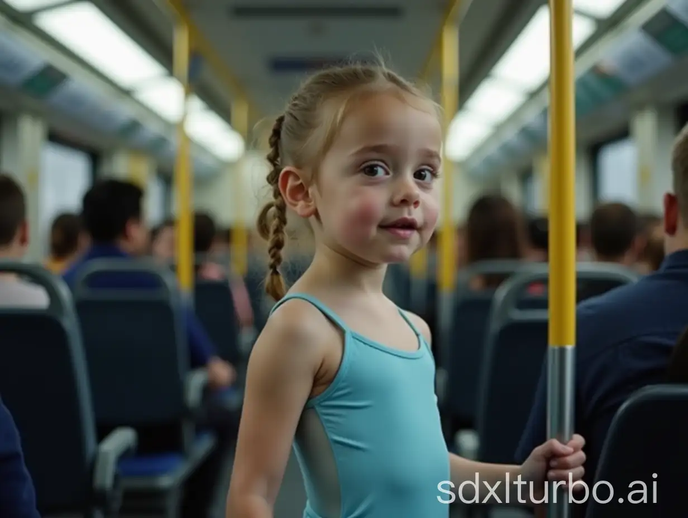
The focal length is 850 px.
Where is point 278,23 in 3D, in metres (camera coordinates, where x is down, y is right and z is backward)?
(-1.47, -0.41, -5.27)

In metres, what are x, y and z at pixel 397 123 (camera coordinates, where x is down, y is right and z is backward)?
(-0.17, 0.07, -1.04)

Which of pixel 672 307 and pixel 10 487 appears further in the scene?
pixel 672 307

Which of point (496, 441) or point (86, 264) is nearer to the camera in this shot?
point (496, 441)

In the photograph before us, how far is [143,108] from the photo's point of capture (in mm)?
8266

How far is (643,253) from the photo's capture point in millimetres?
3746

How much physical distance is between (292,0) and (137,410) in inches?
106

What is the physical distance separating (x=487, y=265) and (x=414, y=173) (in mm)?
2335

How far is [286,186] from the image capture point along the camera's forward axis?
44.3 inches

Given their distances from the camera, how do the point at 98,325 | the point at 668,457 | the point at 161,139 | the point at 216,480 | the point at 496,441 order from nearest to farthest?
the point at 668,457 → the point at 496,441 → the point at 98,325 → the point at 216,480 → the point at 161,139

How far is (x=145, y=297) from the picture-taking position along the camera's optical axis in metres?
2.79

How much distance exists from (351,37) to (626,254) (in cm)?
288

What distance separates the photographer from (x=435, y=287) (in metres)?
6.16

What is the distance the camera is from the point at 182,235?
3.69 meters

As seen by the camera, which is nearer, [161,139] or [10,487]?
[10,487]

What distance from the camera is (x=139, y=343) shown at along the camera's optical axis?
2814 mm

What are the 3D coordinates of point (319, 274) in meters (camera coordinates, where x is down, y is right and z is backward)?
(0.02, -0.03, -1.08)

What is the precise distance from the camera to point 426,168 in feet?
3.44

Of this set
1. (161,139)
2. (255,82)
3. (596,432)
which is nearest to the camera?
(596,432)

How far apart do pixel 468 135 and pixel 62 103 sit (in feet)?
20.8

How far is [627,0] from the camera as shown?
15.5 ft

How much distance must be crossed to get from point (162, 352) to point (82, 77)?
418 centimetres

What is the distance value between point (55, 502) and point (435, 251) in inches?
228
